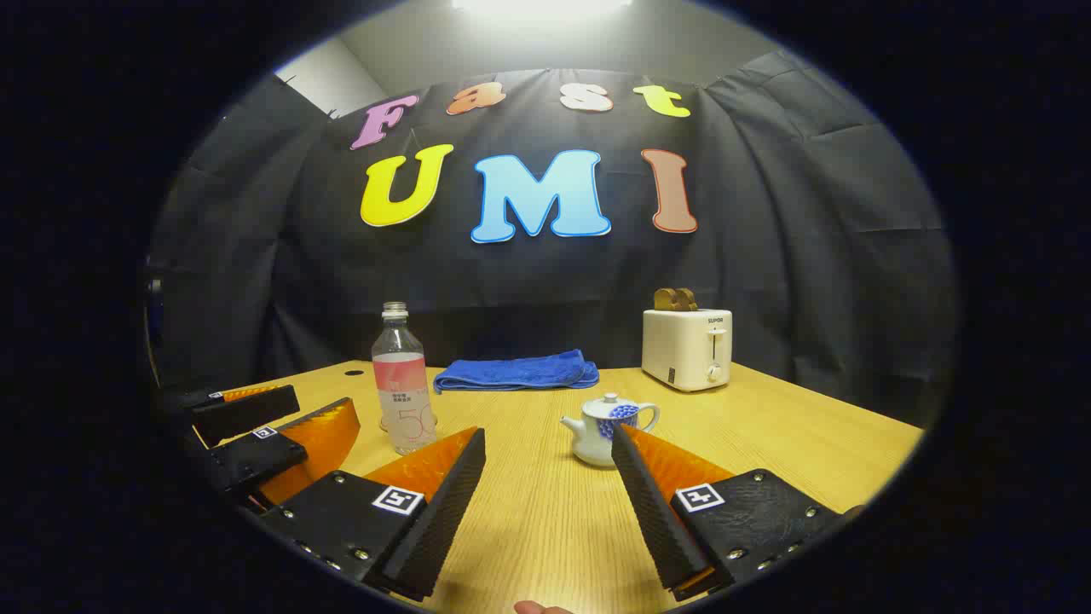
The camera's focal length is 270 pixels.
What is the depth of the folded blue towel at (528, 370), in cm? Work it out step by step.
Physical size ~ 35.7 cm
Edges: (438, 374), (597, 368)
Size in the image = sqrt((597 - 438)**2 + (374 - 368)**2) = 159 px
Distance = focal length * physical size / size in the image = 270 * 35.7 / 159 = 60.6 cm
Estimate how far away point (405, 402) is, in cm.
24.3
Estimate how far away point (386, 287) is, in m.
0.668
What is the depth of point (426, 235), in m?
0.657
